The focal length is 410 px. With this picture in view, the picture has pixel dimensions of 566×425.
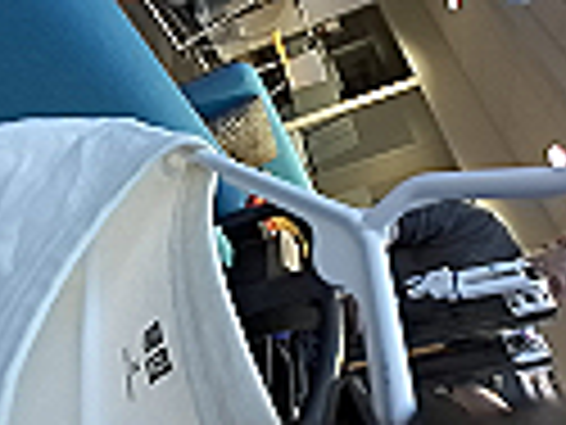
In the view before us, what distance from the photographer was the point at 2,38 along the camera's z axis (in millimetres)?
549

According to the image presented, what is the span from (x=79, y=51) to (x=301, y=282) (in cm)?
47.2

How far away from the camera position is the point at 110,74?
62.9cm

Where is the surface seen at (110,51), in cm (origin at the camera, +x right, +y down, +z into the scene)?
(-25.7, -24.0, 61.6)

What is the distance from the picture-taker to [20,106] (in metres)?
0.620

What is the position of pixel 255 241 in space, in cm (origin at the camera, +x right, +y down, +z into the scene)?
(-5.6, 6.2, 85.0)

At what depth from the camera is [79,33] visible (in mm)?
578

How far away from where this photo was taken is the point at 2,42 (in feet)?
1.812

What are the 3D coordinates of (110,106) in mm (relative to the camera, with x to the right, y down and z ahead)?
(-276, -171, 659)

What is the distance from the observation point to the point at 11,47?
0.560 meters

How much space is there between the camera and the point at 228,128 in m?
1.612

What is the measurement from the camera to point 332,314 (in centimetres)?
58.9

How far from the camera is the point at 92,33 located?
590 millimetres
